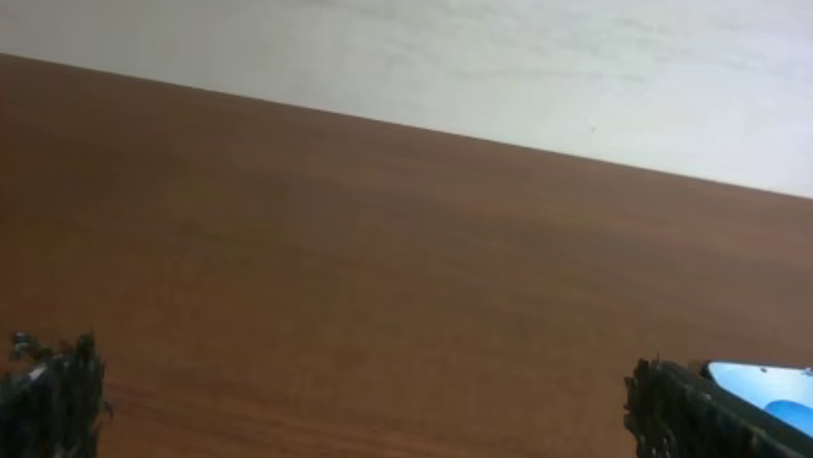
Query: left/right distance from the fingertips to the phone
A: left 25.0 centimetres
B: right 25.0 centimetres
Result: B
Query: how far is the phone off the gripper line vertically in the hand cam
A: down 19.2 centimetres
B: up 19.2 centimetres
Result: A
